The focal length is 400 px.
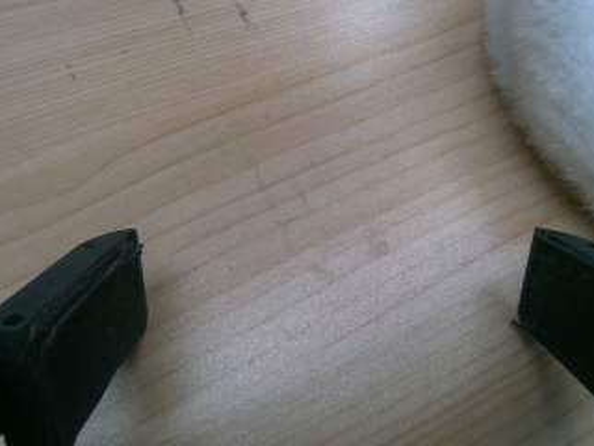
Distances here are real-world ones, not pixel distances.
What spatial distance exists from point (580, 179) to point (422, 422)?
0.089 meters

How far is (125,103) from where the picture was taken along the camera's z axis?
135 millimetres

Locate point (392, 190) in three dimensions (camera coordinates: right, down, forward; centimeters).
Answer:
(3.0, -1.0, 12.8)

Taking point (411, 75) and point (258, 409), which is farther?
point (411, 75)

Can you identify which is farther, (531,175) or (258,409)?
(531,175)

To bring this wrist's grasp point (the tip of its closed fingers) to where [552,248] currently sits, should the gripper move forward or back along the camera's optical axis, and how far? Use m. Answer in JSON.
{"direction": "back", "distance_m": 0.031}

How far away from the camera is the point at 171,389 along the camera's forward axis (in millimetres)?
103

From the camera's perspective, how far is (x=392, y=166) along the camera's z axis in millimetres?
132

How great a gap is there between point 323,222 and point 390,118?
46 mm

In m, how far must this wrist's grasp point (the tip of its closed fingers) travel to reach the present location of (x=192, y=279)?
0.038

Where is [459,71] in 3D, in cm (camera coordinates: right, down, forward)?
(5.8, -5.4, 14.4)

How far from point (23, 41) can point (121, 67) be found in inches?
1.68

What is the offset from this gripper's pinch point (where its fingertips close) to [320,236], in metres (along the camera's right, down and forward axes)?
(0.000, -0.003, 0.007)

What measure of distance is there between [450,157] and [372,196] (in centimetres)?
3.1

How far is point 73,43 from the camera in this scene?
0.484 ft

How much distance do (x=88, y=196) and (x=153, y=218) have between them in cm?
2.2

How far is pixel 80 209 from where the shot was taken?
117mm

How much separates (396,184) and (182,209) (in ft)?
0.218

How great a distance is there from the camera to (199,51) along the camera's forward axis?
146 mm

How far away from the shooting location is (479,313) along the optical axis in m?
0.113

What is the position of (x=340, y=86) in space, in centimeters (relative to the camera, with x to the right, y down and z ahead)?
(1.5, -4.9, 14.4)

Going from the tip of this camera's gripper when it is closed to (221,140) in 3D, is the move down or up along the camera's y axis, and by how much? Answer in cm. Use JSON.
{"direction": "up", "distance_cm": 3.4}

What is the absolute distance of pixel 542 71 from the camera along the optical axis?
0.460 feet

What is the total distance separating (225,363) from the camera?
10.5cm

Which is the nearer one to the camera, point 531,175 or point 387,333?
point 387,333
